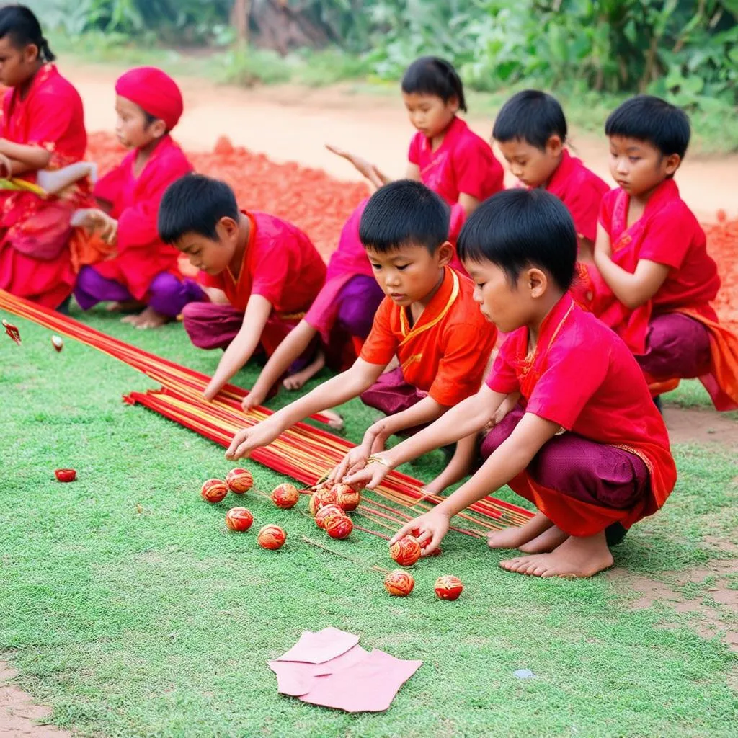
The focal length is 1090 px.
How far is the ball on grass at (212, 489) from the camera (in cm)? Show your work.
Opposite edges: (200, 491), (228, 491)
Physical size ≈ 9.2 cm
Apparent size = 228 - 200 = 28 px
Distance = focal length · physical size / apparent size = 1090 · 9.2 / 28 = 358.1 cm
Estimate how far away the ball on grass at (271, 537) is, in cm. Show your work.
Opposite edges: (257, 537), (286, 537)
Physical size ≈ 8.8 cm
Apparent size = 286 - 257 = 29 px
Distance = focal length · physical size / apparent size = 1090 · 8.8 / 29 = 330.8 cm
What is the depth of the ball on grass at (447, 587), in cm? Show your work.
Opposite edges: (434, 587), (463, 587)
Physical size ≈ 8.2 cm
Apparent size = 463 - 434 = 29 px
Distance = focal length · physical size / apparent size = 1090 · 8.2 / 29 = 308.2 cm
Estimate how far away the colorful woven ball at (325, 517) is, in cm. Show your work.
Opposite edges: (315, 524), (338, 506)
Physical size ≈ 9.0 cm
Apparent size = √((338 - 315)² + (524 - 506)²) = 29 px
Distance = focal length · physical size / apparent size = 1090 · 9.0 / 29 = 338.3 cm
